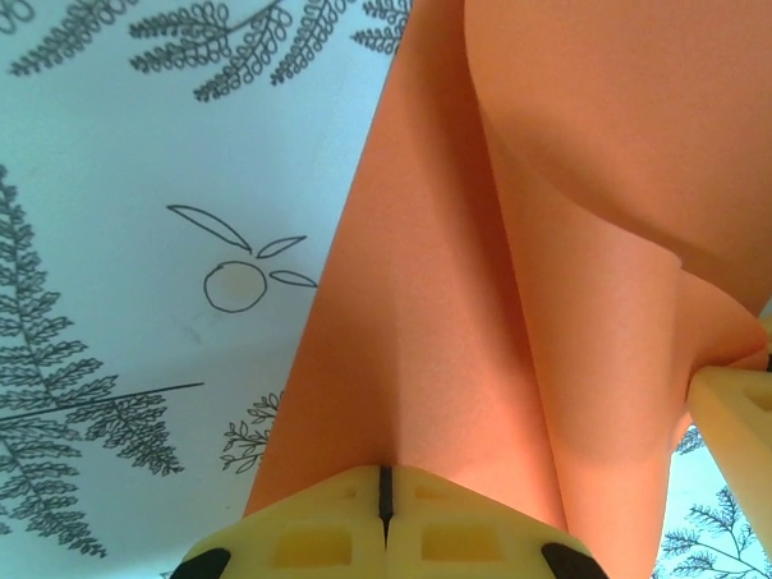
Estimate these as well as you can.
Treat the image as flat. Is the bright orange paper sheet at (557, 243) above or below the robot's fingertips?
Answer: Above.
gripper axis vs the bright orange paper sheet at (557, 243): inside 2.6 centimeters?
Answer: No.
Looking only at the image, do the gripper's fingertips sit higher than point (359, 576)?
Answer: Yes.
